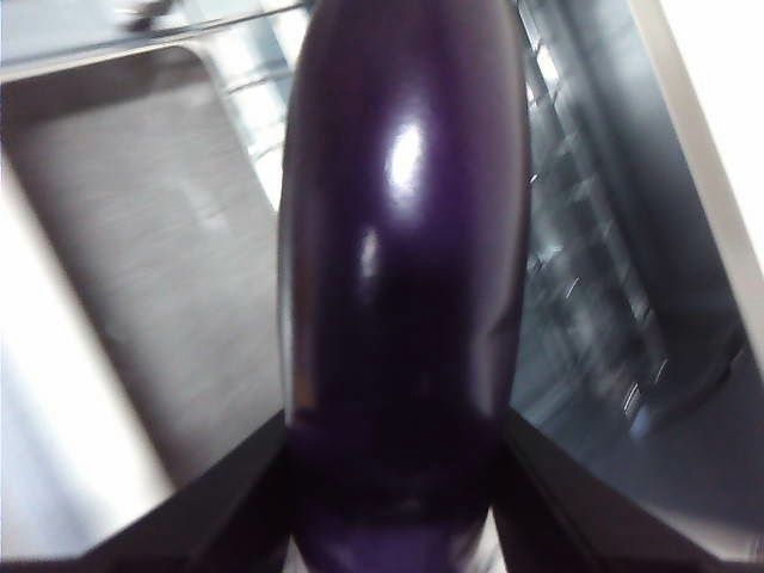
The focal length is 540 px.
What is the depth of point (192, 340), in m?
0.25
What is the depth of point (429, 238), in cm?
7.1
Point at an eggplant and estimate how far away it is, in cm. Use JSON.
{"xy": [404, 208], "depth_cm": 7.0}
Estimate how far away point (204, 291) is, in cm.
25.1
